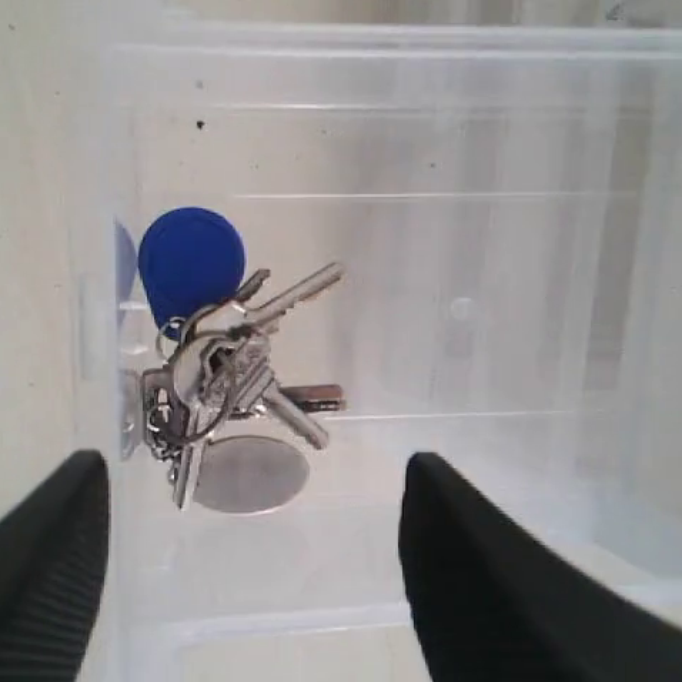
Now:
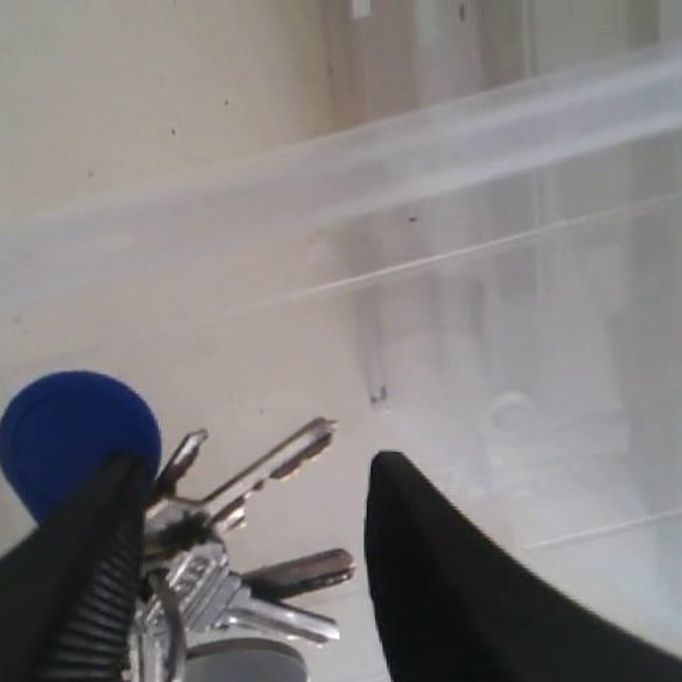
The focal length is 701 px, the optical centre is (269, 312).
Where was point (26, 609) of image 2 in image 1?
on the gripper
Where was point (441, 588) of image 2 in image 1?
on the gripper
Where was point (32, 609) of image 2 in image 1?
on the gripper
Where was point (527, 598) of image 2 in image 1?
on the gripper
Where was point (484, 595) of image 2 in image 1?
on the gripper
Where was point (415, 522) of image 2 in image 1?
on the gripper
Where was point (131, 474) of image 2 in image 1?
on the gripper
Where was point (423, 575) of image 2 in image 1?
on the gripper
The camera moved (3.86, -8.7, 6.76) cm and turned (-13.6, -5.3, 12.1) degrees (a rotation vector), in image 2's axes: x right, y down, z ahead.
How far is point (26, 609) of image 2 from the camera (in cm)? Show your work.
Same point in image 1: it moves with the camera, so can't triangulate
Depth by eye: about 7.1 cm
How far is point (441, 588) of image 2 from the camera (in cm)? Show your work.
Same point in image 1: it moves with the camera, so can't triangulate
Depth by eye: about 7.8 cm
